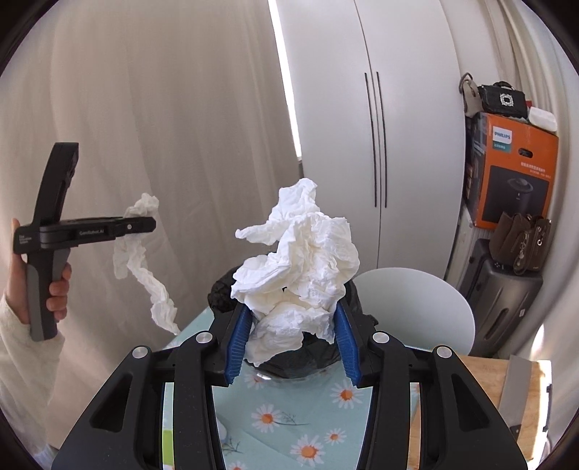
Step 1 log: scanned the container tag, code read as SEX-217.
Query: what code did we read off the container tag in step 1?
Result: SEX-217
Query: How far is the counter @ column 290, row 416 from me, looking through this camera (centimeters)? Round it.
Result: 32 cm
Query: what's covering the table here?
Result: A light blue, daisy-print tablecloth
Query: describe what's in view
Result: A black two-finger gripper holds a crumpled white piece over a dark container on a table, while a hand at the left holds another black gripper with a white strip, with a tall white wardrobe and an orange box behind.
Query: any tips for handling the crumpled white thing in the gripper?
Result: Keep a light, steady pinch on it so the thin material doesn't tear or slip out.
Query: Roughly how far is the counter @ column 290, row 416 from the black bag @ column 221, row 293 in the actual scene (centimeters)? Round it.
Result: 27 cm
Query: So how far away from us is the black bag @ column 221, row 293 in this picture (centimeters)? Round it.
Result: 38 cm
